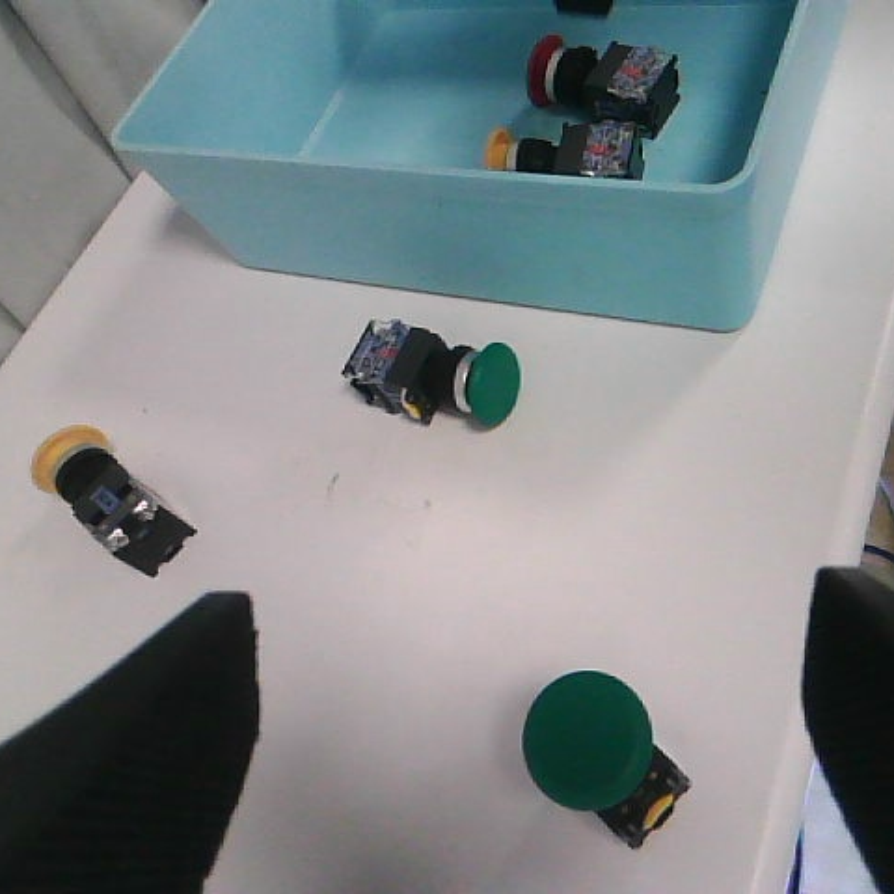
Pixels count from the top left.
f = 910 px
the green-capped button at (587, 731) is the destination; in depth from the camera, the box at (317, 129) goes closer
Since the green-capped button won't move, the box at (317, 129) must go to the right in the image to meet it.
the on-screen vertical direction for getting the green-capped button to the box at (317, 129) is up
